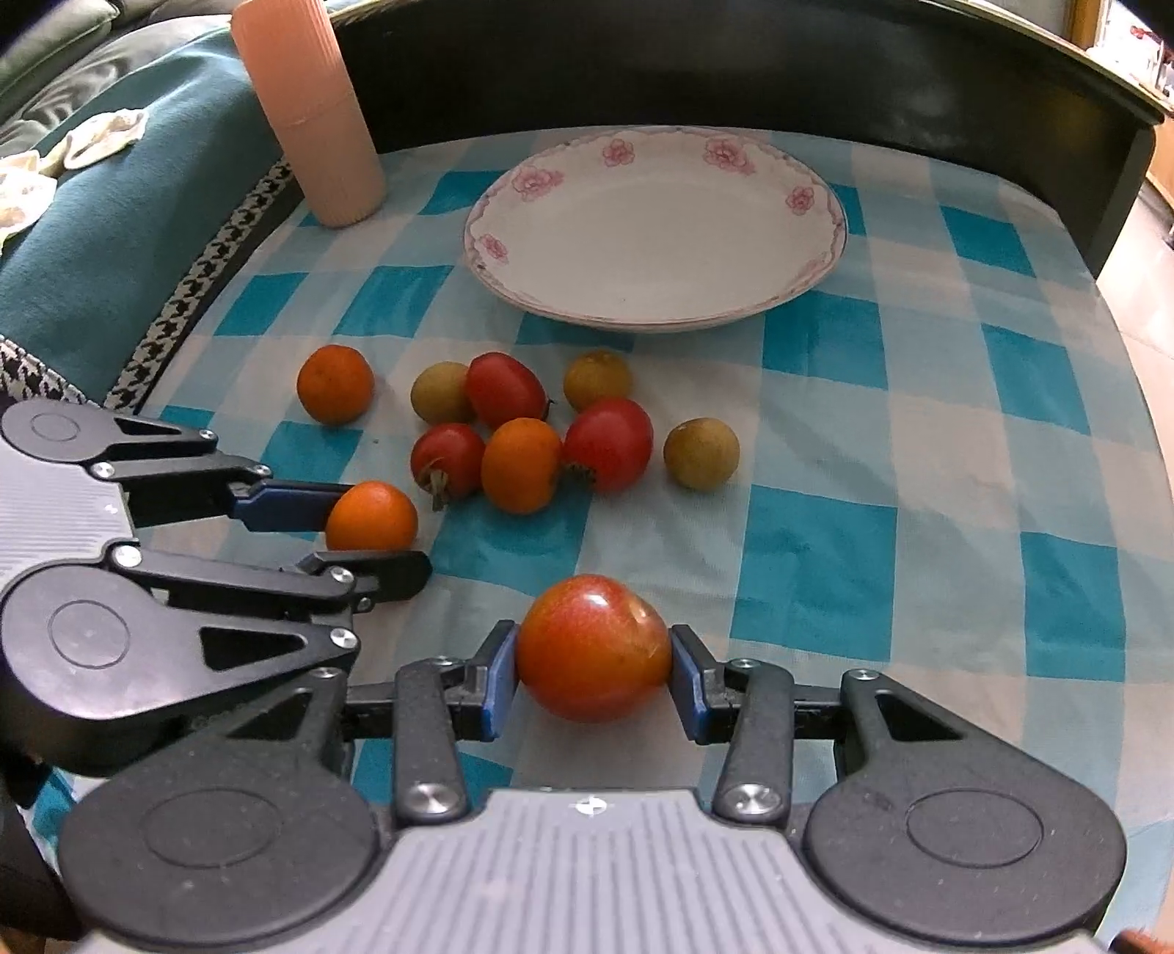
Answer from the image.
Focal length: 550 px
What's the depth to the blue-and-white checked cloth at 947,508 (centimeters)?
17.1 centimeters

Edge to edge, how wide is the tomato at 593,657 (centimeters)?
3.6 centimeters

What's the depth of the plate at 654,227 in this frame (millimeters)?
255 millimeters

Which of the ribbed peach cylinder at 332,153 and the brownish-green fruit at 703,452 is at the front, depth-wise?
The brownish-green fruit

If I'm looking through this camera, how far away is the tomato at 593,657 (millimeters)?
121 millimeters

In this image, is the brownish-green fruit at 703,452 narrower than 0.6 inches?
No

